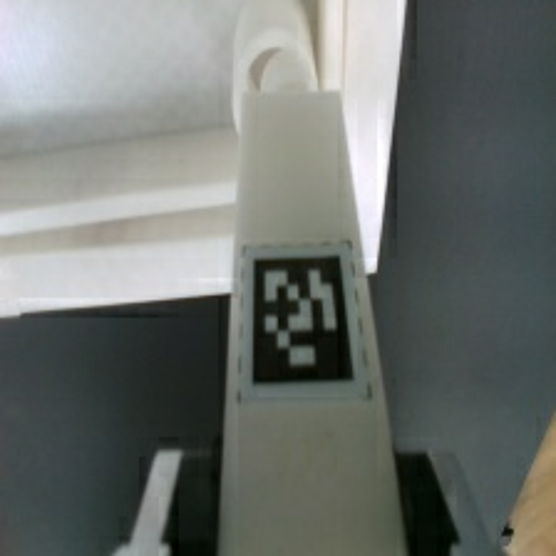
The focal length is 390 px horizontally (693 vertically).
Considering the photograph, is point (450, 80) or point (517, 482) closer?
point (450, 80)

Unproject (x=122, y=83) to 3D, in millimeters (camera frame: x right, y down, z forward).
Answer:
(-70, -47, 172)

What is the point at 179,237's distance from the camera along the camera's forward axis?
17.5 cm

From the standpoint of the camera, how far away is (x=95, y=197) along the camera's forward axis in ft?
0.552

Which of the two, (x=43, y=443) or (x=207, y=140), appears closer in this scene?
(x=207, y=140)

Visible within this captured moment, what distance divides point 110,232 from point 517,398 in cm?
27.2

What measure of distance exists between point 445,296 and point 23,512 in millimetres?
326

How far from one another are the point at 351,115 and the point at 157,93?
3.37 inches

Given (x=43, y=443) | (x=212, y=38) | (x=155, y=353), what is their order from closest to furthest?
(x=212, y=38) < (x=155, y=353) < (x=43, y=443)

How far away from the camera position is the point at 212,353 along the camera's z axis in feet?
0.810

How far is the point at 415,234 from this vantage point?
217mm

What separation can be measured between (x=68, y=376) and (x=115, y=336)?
0.040 meters

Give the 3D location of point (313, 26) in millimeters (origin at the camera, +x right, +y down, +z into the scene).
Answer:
(13, -57, 161)

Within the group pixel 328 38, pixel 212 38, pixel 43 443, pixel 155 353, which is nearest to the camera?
pixel 328 38

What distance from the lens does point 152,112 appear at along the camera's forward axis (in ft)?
0.584

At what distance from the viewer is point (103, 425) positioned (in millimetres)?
271

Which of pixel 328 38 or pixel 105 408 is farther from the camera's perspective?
pixel 105 408

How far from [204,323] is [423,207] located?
130 mm

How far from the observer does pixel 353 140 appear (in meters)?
0.159

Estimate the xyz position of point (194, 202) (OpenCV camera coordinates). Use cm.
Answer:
(-3.7, -1.7, 16.6)

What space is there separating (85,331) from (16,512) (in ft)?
0.485

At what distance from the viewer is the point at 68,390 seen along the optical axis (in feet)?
0.834

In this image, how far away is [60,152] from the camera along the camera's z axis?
183mm
